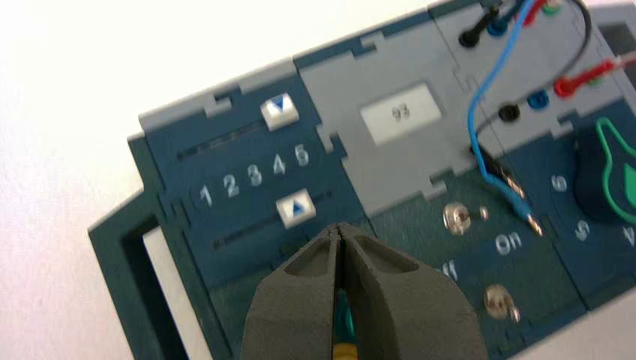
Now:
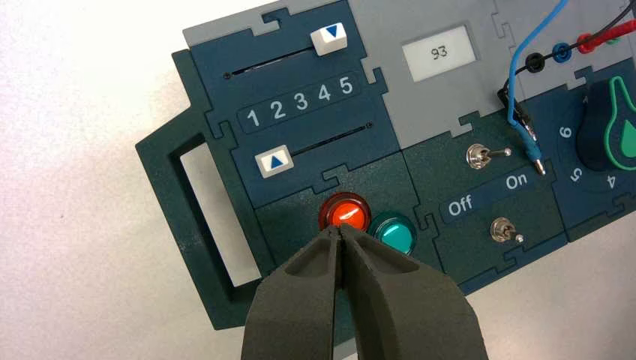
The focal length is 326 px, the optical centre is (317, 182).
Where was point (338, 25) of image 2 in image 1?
[284, 95]
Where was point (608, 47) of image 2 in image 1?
[590, 88]
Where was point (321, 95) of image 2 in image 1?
[275, 165]
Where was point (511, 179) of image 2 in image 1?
[501, 241]
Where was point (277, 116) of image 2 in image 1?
[230, 190]
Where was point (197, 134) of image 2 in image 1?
[151, 216]
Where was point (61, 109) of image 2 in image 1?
[49, 195]
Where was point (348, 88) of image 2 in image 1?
[303, 155]
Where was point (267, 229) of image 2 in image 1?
[221, 313]
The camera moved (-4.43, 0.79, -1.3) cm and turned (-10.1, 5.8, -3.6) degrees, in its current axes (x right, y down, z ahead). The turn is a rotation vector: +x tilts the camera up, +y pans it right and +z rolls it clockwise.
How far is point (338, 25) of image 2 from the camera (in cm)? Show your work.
Match in image 1: (284, 95)
Lens distortion: small
With the camera's turn undone = (284, 95) rotated by (10.1, -5.8, 3.6) degrees = (255, 25)
Parallax in x = 255 − 338 = -83 px
Pixels from centre = 255 − 317 = -62 px
Depth = (focal length × move right − pixels from centre × move ahead) / parallax = (326 × (-4.43) − (-62) × (-1.3)) / (-83) = (-1444.18 − 80.6) / (-83) = -1524.78 / (-83) = 18.4 cm
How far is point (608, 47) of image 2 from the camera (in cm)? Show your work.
Match in image 1: (590, 88)
Lens distortion: small
With the camera's turn undone = (590, 88) rotated by (10.1, -5.8, 3.6) degrees = (559, 49)
Parallax in x = 559 − 608 = -49 px
Pixels from centre = 559 − 317 = 242 px
Depth = (focal length × move right − pixels from centre × move ahead) / parallax = (326 × (-4.43) − 242 × (-1.3)) / (-49) = (-1444.18 − (-314.6)) / (-49) = -1129.58 / (-49) = 23.1 cm
